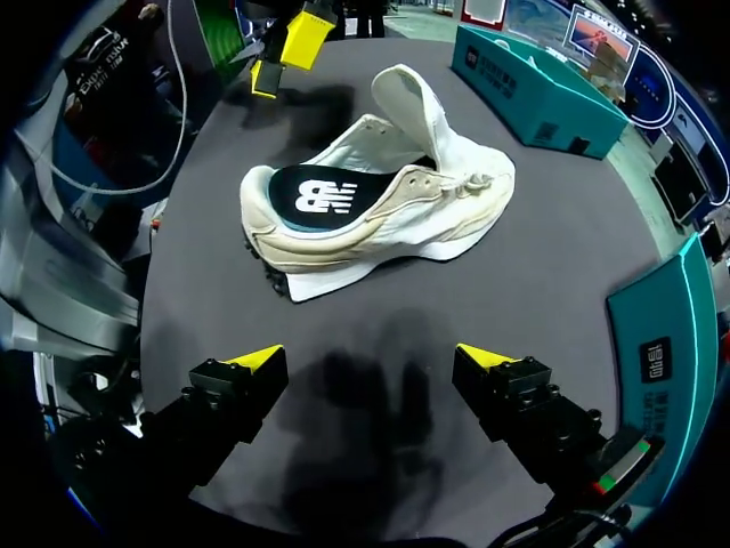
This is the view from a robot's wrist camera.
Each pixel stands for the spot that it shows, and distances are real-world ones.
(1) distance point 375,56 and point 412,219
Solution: 64.6 cm.
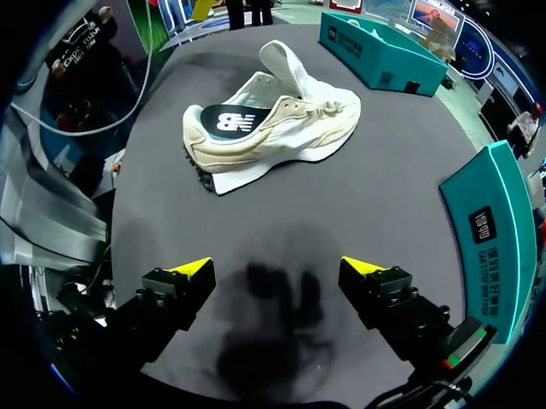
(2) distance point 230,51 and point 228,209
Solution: 58.4 cm.
